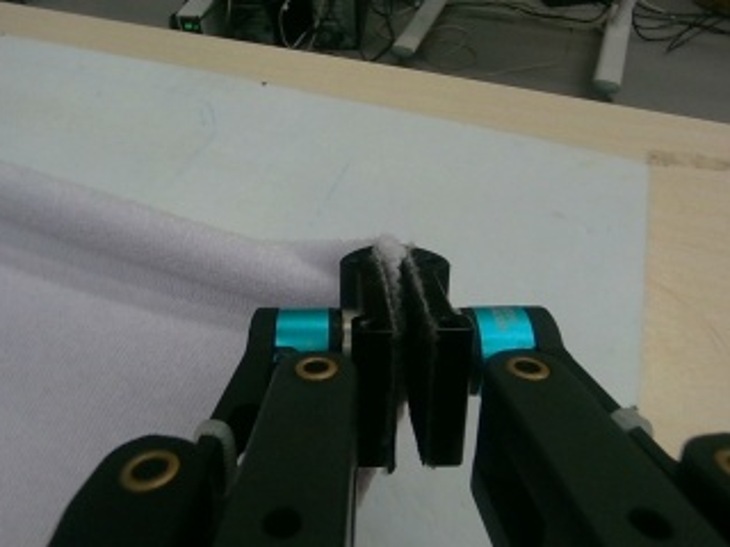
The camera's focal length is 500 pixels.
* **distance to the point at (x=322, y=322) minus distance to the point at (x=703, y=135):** -186 millimetres
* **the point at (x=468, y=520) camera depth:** 133 millimetres
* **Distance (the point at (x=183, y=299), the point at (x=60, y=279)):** 52 millimetres
